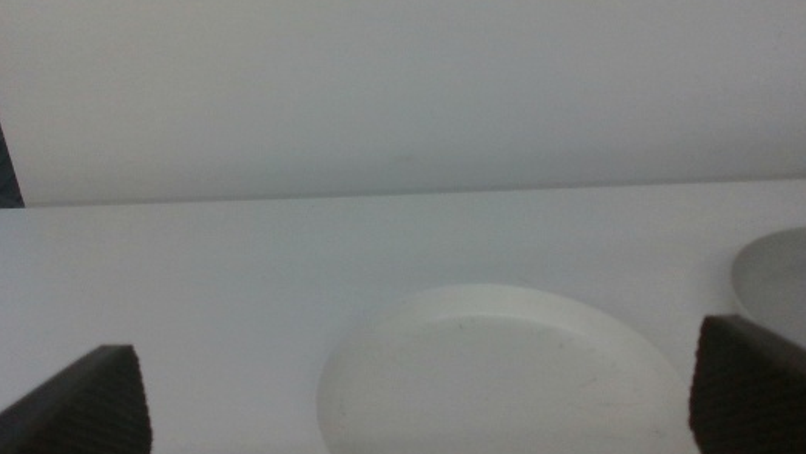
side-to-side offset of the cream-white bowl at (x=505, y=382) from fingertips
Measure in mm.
58 millimeters right.
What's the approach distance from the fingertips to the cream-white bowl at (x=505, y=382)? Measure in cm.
21.5 centimeters.
